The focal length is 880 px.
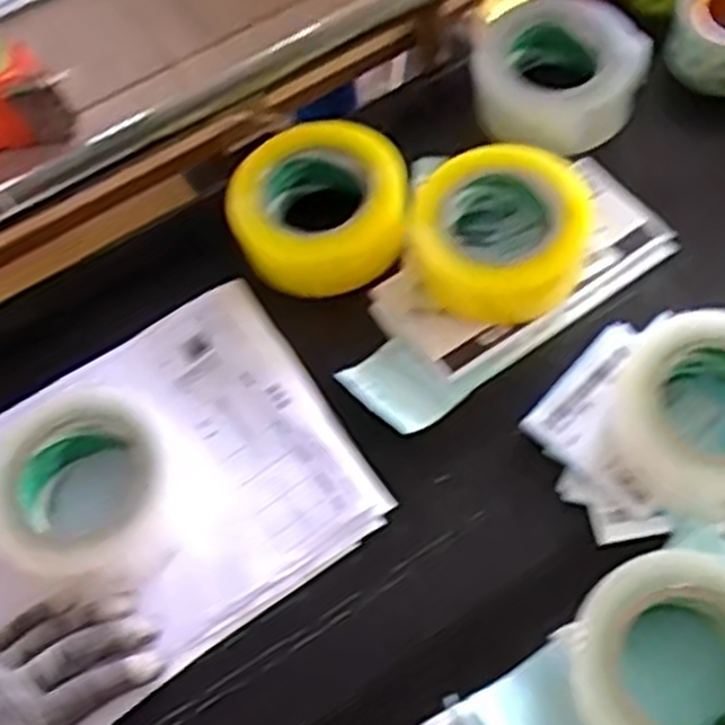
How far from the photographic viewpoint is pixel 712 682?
19.49 inches

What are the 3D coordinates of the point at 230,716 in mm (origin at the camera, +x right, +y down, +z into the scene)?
(-77, 211, 531)

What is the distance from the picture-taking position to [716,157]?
26.54 inches

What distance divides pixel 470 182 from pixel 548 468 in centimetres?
21.1

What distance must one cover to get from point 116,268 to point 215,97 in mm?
151

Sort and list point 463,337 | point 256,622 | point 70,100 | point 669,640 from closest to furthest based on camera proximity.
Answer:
point 669,640 → point 256,622 → point 463,337 → point 70,100

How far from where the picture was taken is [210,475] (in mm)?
581

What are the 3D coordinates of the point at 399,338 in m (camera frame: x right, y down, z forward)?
(0.028, -0.016, 0.625)

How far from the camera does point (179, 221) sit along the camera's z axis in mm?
700

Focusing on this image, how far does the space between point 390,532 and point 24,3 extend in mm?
527

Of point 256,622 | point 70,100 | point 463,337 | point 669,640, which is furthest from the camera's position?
point 70,100

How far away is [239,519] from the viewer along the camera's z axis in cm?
57.7

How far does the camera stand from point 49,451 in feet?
1.97

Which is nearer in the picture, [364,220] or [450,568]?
[450,568]

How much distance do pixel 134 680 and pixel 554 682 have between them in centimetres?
24.6

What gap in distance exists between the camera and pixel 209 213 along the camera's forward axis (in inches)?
27.40

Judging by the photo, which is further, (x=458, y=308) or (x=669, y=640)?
(x=458, y=308)

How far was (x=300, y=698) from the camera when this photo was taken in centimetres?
52.7

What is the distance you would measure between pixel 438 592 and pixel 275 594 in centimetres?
10.1

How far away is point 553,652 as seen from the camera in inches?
20.09

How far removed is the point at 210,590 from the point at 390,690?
0.426ft

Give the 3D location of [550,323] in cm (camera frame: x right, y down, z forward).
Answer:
(13.5, -2.8, 61.5)

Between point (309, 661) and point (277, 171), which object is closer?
point (309, 661)
